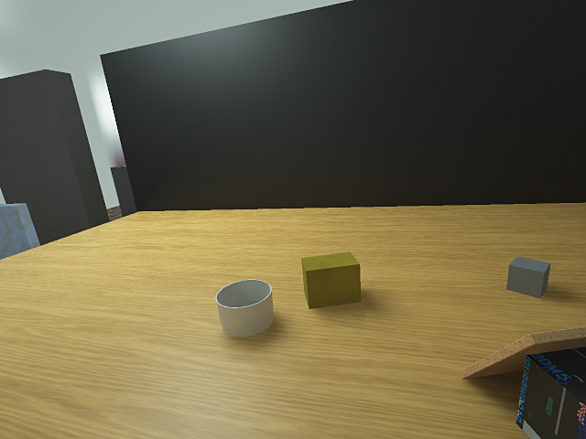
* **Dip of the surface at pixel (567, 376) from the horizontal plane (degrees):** 0
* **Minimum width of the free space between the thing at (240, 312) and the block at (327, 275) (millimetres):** 47
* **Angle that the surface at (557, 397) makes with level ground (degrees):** 90
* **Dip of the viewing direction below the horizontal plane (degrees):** 16
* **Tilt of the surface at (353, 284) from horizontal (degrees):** 90
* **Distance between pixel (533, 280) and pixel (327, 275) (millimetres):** 264
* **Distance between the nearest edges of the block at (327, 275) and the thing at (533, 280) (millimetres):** 200
